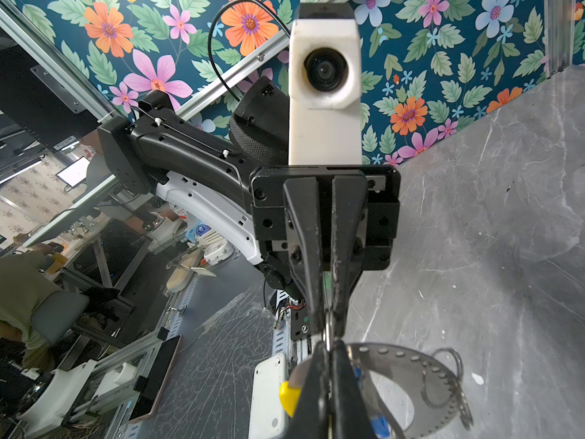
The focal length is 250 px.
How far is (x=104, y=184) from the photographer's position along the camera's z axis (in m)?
0.804

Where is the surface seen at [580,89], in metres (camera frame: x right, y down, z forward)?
(0.611, -0.259, 0.429)

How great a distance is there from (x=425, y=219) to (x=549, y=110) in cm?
35.5

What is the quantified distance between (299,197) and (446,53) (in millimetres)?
676

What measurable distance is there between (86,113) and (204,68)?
1.283 ft

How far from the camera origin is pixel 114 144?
0.329 meters

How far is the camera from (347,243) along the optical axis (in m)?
0.120

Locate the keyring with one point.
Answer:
[409,379]

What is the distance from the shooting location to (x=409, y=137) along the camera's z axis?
669 mm

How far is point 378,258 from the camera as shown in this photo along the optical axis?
0.565 feet

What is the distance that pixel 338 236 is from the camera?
0.122m

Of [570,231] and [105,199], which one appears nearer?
[570,231]

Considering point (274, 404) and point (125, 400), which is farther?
point (125, 400)

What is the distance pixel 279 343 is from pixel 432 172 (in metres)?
0.485

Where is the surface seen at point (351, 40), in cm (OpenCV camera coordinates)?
(2.8, -8.0, 11.2)

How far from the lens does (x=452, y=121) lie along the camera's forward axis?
2.091 feet

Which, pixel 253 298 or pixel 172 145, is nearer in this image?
pixel 172 145

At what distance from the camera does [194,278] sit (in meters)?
0.892
